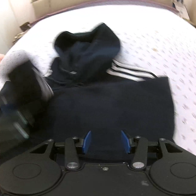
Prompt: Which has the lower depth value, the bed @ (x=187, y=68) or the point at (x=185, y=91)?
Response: point at (x=185, y=91)

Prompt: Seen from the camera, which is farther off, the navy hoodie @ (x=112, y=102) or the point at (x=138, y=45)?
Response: point at (x=138, y=45)

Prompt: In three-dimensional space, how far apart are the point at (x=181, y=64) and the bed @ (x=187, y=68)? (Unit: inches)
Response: 1.2

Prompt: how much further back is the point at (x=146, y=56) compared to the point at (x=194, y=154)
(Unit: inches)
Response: 7.5

